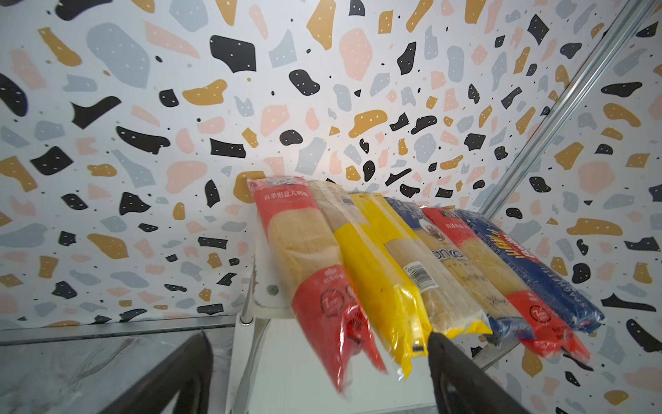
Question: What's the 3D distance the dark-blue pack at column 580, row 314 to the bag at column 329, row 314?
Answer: 372 mm.

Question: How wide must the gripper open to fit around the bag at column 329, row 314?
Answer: 59 mm.

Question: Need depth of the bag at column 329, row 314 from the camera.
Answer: 177 mm.

